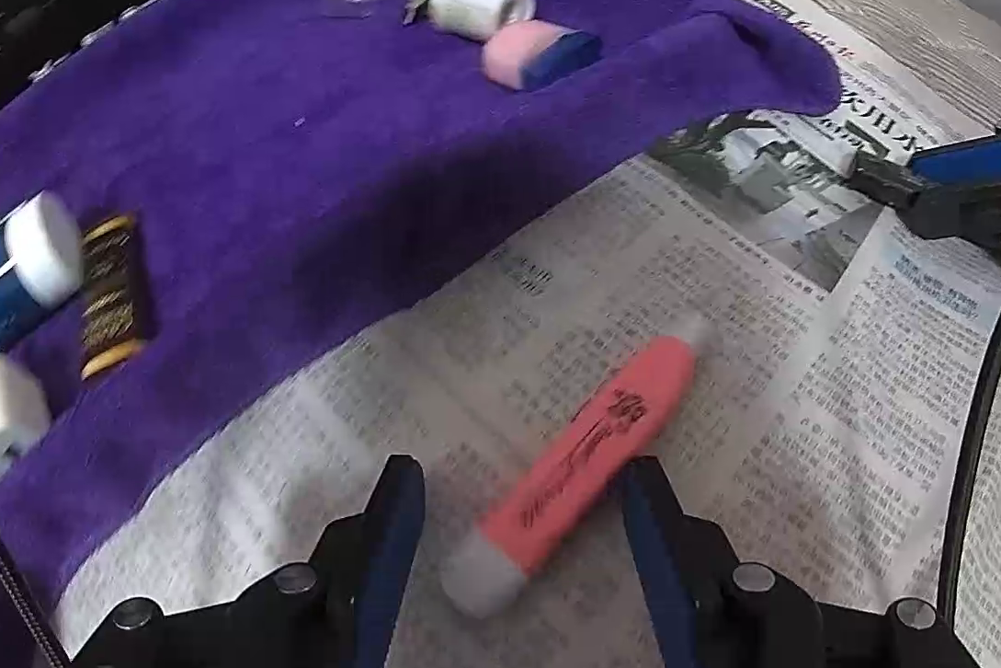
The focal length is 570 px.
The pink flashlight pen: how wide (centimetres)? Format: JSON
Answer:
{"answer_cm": 1.5}
